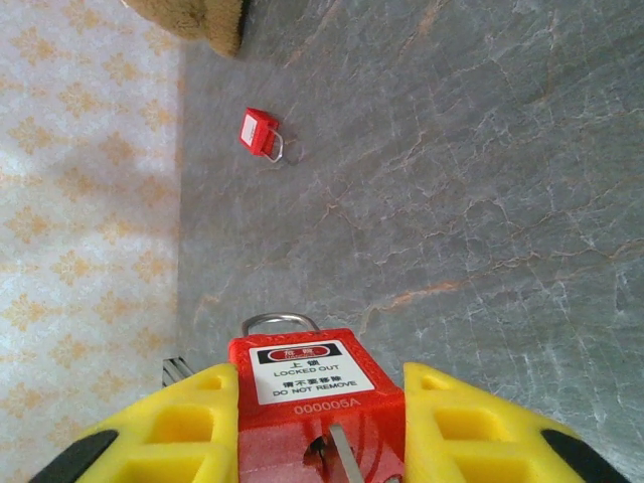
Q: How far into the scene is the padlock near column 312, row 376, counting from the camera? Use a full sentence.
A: The z-distance from the camera to the padlock near column 312, row 376 is 8.6 centimeters.
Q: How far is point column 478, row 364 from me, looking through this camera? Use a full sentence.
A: The distance between the lens and point column 478, row 364 is 21.4 centimeters.
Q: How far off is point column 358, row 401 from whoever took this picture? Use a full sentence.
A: Measured from the camera, point column 358, row 401 is 7.9 centimeters away.
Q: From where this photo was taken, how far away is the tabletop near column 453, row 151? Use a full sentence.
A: Measured from the camera, the tabletop near column 453, row 151 is 23.1 centimeters away.
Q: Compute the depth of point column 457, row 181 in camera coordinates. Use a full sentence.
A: Measured from the camera, point column 457, row 181 is 22.8 centimeters away.
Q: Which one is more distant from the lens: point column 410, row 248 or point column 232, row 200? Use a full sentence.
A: Of point column 410, row 248 and point column 232, row 200, the one sitting further away is point column 232, row 200.
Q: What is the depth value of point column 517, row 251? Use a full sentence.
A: The depth of point column 517, row 251 is 19.8 centimeters.
